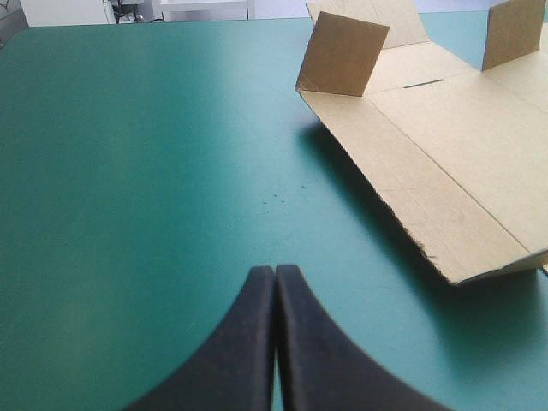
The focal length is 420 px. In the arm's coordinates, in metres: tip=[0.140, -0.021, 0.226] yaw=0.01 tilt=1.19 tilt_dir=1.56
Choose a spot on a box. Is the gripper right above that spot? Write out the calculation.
Box: pixel (444, 145)
Going straight down, the gripper lands: below the picture
Gap right in the picture ~ 0.184 m
Gap up in the picture ~ 0.269 m
Picture right, in the arm's axes = (cos(yaw), sin(yaw)) = (cos(0.01), sin(0.01)) = (1.000, 0.010)
Picture up, in the arm's axes = (-sin(yaw), cos(yaw)) = (-0.010, 1.000)
Move = gap right * picture right + gap up * picture up = 0.184 * (1.000, 0.010) + 0.269 * (-0.010, 1.000) = (0.181, 0.271) m
Target = tip + move = (0.140, -0.021) + (0.181, 0.271) = (0.321, 0.250) m
Distance to move = sqrt(0.181**2 + 0.271**2) = 0.326 m
Lined up (within 0.02 m)? 0.326 >= 0.02, so no
